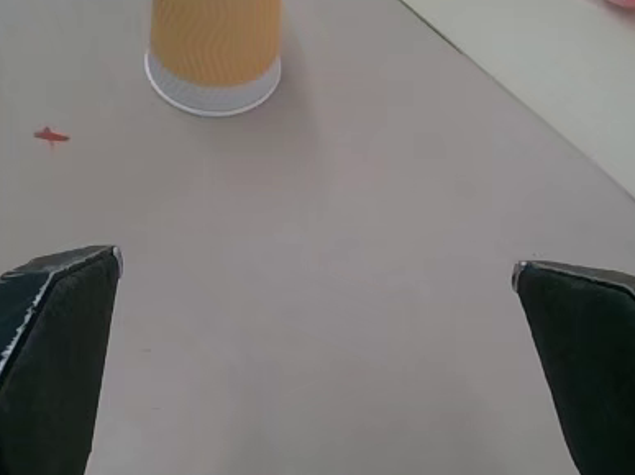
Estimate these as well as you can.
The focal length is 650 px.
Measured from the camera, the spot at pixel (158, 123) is 12.9 in away.
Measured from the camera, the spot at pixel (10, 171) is 11.7 in away.
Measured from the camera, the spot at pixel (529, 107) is 15.1 in away.
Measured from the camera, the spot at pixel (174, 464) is 9.7 in away.
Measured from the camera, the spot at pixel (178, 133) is 12.9 in away.
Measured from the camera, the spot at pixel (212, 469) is 9.8 in away.
